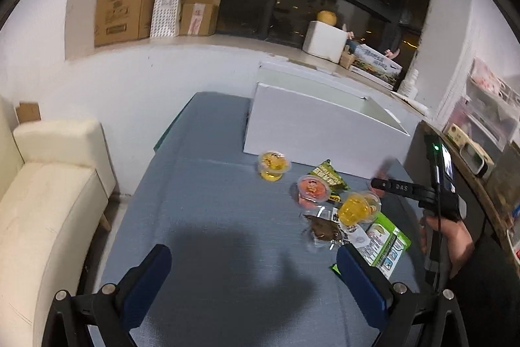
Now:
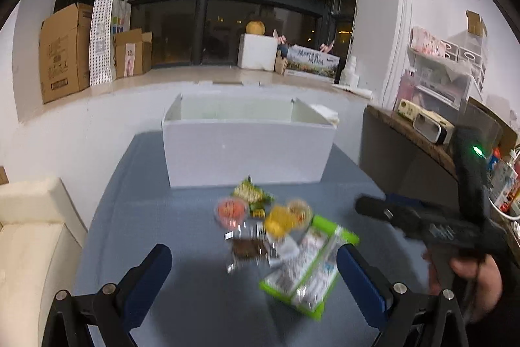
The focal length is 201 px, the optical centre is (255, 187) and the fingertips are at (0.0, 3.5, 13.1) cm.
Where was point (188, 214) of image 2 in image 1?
[263, 183]
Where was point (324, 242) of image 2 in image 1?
[386, 239]
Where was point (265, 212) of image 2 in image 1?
[340, 199]
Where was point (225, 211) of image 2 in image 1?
[308, 189]
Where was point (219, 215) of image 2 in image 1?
[301, 191]
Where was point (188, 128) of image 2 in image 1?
[286, 96]
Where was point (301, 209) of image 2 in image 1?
[373, 204]
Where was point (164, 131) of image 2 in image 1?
[259, 92]
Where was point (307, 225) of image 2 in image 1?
[372, 220]
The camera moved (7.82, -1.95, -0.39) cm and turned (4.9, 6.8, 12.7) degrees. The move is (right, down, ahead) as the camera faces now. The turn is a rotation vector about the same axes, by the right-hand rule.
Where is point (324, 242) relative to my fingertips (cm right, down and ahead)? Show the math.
Match in image 1: (386, 239)
Lens distortion: too large to triangulate
Depth by eye ≈ 25.3 cm
Right of the camera ≈ 9.2 cm
Down from the camera ≈ 7.5 cm
Offset = (right, down, depth) − fingertips = (9.2, 7.5, 25.3) − (0.0, 3.5, 13.1) = (9.2, 4.0, 12.2) cm
If I closed now, would that point be between the fingertips? no
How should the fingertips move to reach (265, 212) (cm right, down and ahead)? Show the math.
Match in image 1: (340, 199)
Lens distortion: too large to triangulate
Depth by eye ≈ 29.2 cm
Right of the camera ≈ 1.4 cm
Down from the camera ≈ 3.8 cm
Offset = (right, down, depth) − fingertips = (1.4, 3.8, 29.2) − (0.0, 3.5, 13.1) = (1.4, 0.3, 16.1) cm
If I closed now, would that point be between the fingertips? no
